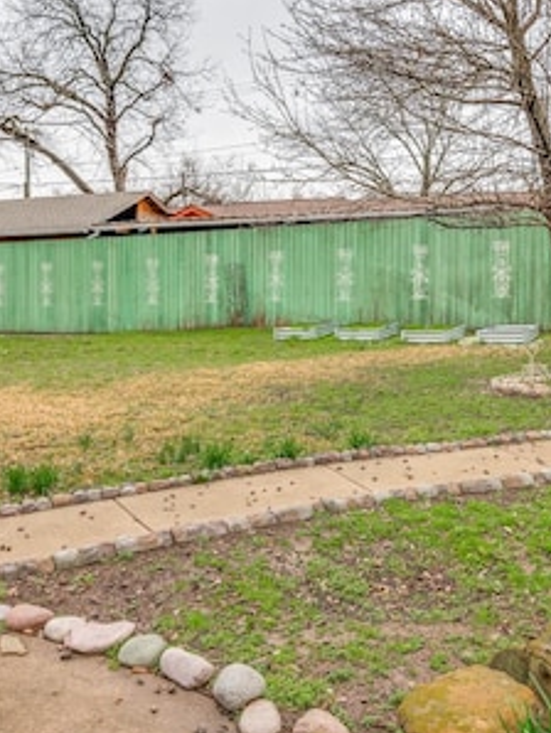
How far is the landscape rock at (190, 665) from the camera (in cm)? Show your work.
Edges: (160, 656), (210, 680)
Physical size ~ 18.6 cm
Size in the image = sqrt((210 - 160)**2 + (680 - 656)**2) = 55 px
Focal length ~ 760 px
Distance = focal length * physical size / size in the image = 760 * 18.6 / 55 = 257.0 cm
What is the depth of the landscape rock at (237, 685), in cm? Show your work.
Edges: (214, 700), (259, 671)
Physical size ~ 16.8 cm
Size in the image = sqrt((259 - 214)**2 + (700 - 671)**2) = 54 px
Distance = focal length * physical size / size in the image = 760 * 16.8 / 54 = 236.4 cm
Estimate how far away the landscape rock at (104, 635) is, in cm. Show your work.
Edges: (65, 638), (131, 635)
Physical size ~ 24.3 cm
Size in the image = sqrt((131 - 65)**2 + (638 - 635)**2) = 66 px
Distance = focal length * physical size / size in the image = 760 * 24.3 / 66 = 279.8 cm
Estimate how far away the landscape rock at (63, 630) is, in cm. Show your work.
Edges: (42, 635), (86, 620)
Physical size ~ 17.3 cm
Size in the image = sqrt((86 - 42)**2 + (635 - 620)**2) = 46 px
Distance = focal length * physical size / size in the image = 760 * 17.3 / 46 = 285.8 cm
